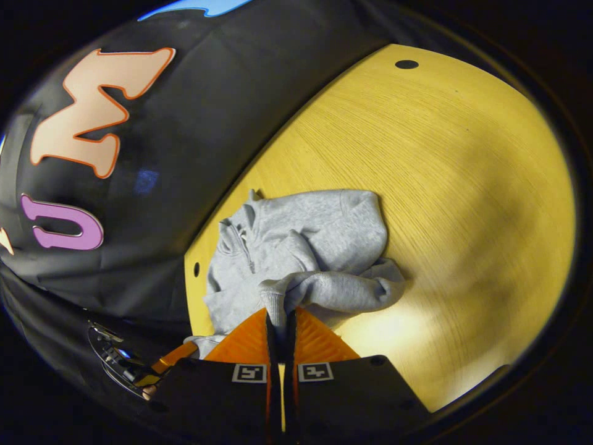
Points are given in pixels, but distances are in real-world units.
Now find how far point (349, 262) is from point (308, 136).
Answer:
285 millimeters
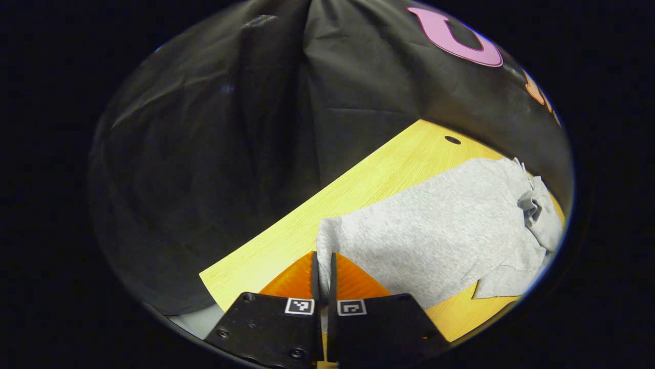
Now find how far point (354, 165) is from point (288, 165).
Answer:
265 millimeters
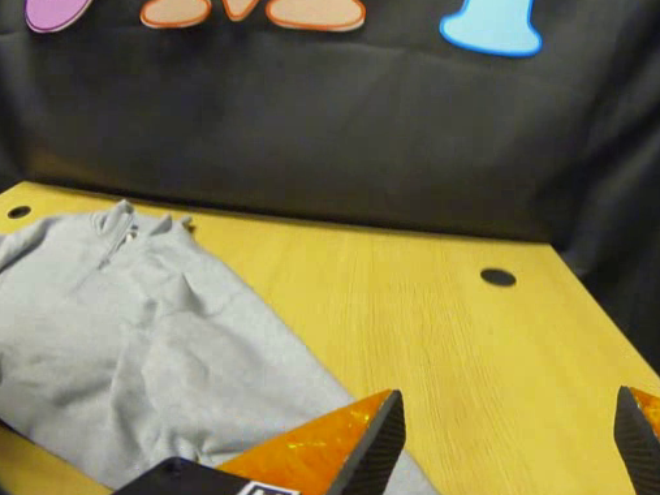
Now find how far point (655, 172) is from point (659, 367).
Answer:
460 millimeters
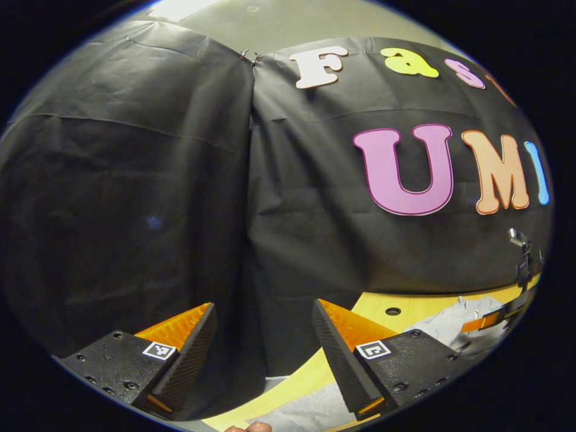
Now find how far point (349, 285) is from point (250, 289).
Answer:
355 millimeters
